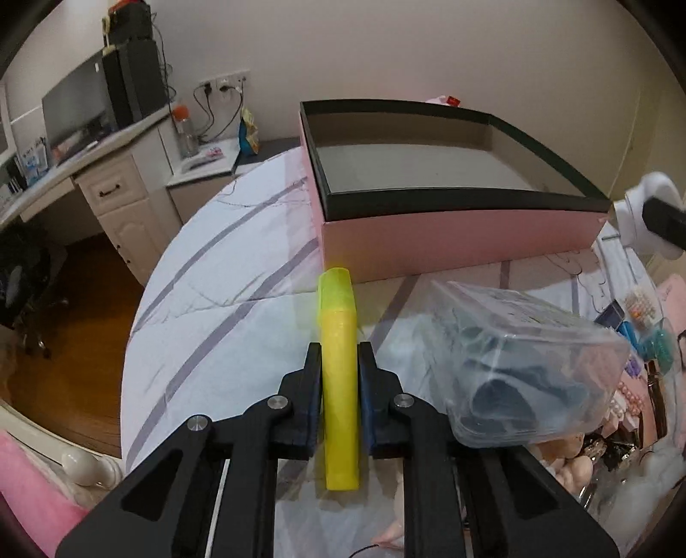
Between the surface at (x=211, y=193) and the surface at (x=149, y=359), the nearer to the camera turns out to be the surface at (x=149, y=359).
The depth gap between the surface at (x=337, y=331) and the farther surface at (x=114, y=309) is 88 cm.
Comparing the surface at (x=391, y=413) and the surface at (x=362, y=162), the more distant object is the surface at (x=362, y=162).
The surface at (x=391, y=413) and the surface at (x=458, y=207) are 10 cm apart.
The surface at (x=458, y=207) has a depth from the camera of 12 cm.
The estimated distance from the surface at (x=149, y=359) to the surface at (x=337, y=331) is 11 cm.
